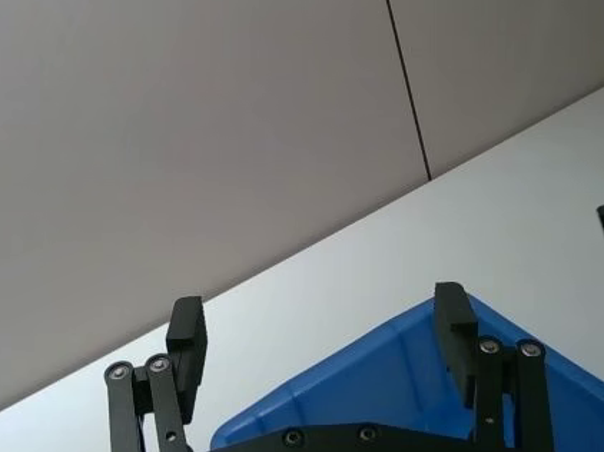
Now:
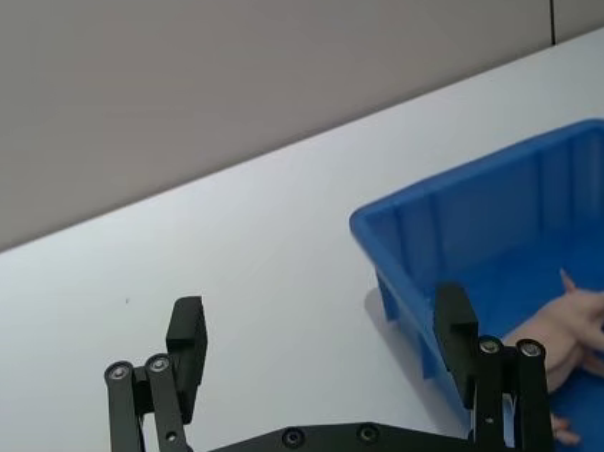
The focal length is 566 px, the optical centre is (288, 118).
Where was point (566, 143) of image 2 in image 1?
[423, 322]
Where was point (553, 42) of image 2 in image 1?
[428, 176]
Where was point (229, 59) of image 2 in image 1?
[103, 239]
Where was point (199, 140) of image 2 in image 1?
[76, 328]
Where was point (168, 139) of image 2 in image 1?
[40, 332]
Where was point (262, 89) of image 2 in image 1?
[141, 264]
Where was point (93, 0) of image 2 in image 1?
out of view
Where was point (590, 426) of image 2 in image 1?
out of view
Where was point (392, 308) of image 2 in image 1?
out of view
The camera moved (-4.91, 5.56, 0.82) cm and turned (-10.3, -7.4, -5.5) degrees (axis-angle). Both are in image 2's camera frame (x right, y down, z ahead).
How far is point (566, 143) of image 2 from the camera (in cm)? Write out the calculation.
In image 1: (423, 322)
Lens distortion: small
Corrected for the turn = (423, 322) rotated by (10.3, 7.4, 5.5) degrees = (479, 233)
Parallax in y = 233 - 143 = 90 px
Pixels from centre = 233 - 118 = 115 px
Depth = (focal length * move down - pixels from centre * move ahead) / parallax = (566 * 5.56 - 115 * 0.82) / 90 = (3146.96 - 94.3) / 90 = 3052.66 / 90 = 33.9 cm
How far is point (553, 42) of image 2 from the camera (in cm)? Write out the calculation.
In image 1: (428, 176)
Lens distortion: small
Corrected for the turn = (428, 176) rotated by (10.3, 7.4, 5.5) degrees = (506, 92)
Parallax in y = 92 - 42 = 50 px
Pixels from centre = 92 - 118 = -26 px
Depth = (focal length * move down - pixels from centre * move ahead) / parallax = (566 * 5.56 - (-26) * 0.82) / 50 = (3146.96 - (-21.32)) / 50 = 3168.28 / 50 = 63.4 cm
